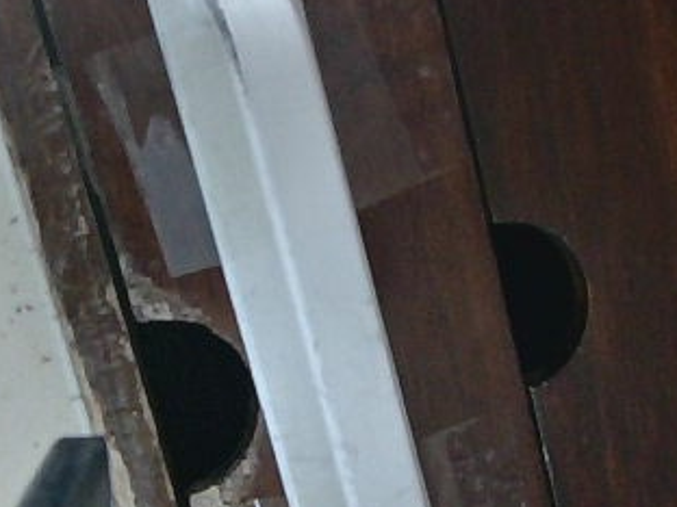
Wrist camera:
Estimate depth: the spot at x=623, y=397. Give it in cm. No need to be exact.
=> 24 centimetres
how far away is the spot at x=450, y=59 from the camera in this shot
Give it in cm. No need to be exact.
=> 21 centimetres
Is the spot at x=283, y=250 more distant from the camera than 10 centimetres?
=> Yes
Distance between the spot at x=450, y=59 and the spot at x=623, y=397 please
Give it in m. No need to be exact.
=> 0.09 metres
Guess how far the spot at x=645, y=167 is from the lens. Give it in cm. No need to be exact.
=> 23 centimetres
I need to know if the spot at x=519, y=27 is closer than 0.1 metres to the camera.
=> No
